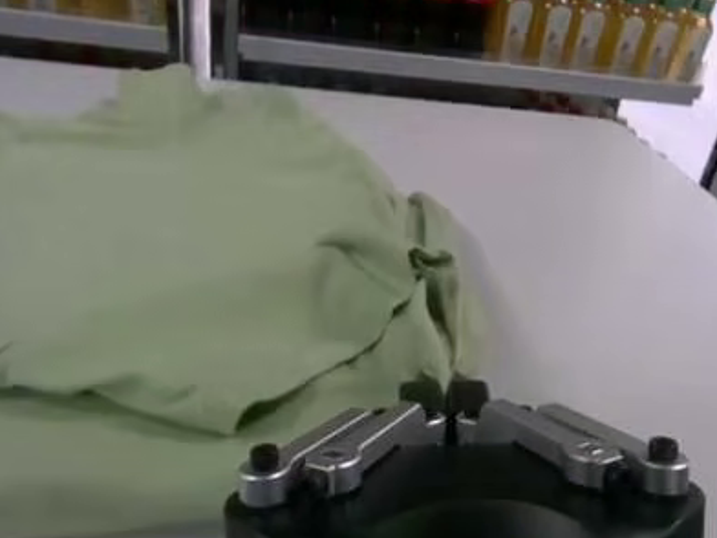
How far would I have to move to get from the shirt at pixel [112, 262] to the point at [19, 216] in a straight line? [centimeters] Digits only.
7.6
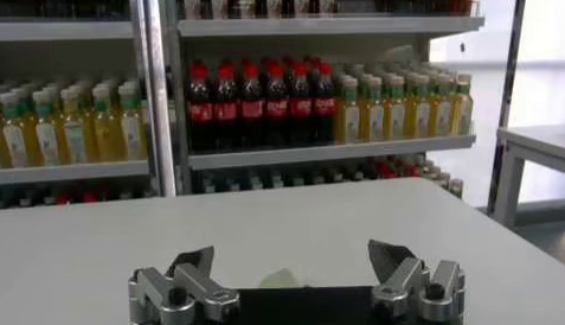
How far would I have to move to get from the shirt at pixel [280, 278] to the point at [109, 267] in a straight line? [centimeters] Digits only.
19.5
